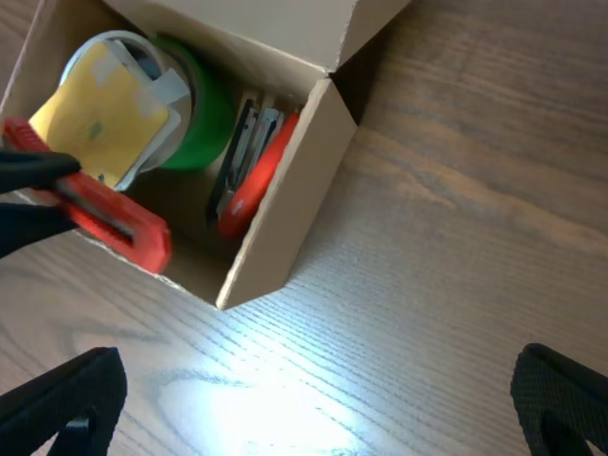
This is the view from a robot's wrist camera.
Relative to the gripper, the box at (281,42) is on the left.
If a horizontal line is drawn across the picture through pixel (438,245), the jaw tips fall below it.
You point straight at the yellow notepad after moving 4.9 in left and 1.1 in up.
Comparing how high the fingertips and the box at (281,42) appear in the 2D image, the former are lower.
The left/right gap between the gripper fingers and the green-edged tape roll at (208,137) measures 3.0 in left.
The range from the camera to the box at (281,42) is 8.1 in.
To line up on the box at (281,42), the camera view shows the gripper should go up.
